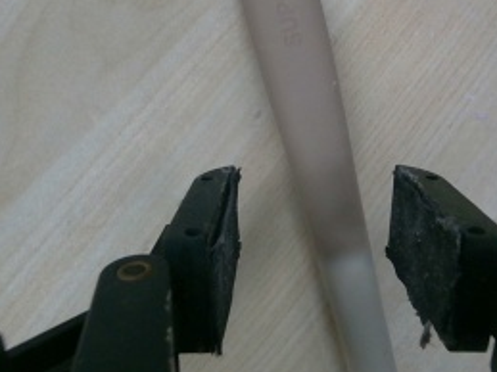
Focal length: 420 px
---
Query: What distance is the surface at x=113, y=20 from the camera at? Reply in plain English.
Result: 14.0 centimetres.
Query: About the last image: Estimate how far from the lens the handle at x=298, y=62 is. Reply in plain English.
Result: It's roughly 9.9 centimetres from the lens.
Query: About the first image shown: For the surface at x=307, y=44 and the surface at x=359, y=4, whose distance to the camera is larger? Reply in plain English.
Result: That's the surface at x=359, y=4.
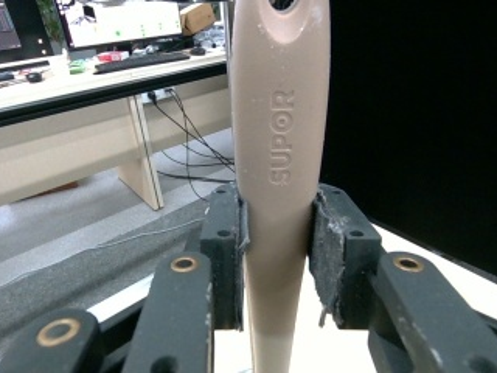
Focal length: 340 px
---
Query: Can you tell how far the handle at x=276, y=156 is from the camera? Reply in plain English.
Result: I'd estimate 8.8 centimetres.
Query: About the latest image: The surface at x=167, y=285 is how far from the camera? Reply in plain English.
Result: I'd estimate 6.4 centimetres.
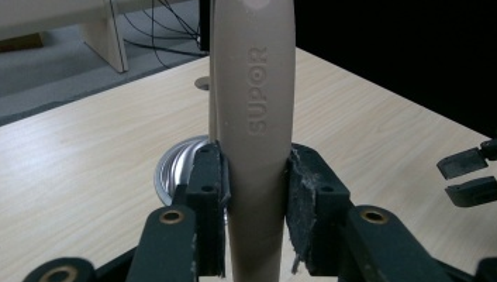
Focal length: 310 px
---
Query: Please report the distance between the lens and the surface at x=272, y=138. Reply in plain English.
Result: It's roughly 9.1 centimetres from the lens.
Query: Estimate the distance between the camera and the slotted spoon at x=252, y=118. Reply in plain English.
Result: I'd estimate 8.8 centimetres.
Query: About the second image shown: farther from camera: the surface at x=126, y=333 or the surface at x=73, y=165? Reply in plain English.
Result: The surface at x=73, y=165, it's more distant.
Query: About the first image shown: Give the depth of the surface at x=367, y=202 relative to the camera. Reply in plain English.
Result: I'd estimate 13.9 centimetres.
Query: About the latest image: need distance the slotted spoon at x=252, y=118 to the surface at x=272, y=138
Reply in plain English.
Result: They're about 0.9 centimetres apart.
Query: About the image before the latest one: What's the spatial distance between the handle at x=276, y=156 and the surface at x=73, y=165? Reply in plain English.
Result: Straight line: 161.2 centimetres.
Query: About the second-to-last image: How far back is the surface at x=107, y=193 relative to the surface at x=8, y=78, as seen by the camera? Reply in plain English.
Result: Just about 51.3 centimetres.
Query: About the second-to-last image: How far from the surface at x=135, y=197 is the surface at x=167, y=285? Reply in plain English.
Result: About 202.0 centimetres apart.
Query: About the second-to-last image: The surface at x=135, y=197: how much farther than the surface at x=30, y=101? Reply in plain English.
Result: Approximately 105.9 centimetres.
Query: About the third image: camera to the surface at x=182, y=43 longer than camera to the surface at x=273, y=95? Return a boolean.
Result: true
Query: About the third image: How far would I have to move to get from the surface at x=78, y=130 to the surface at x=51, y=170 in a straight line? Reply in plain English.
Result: The distance is about 7.9 centimetres.
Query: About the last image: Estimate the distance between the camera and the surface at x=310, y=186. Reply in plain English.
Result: 7.9 centimetres, roughly.
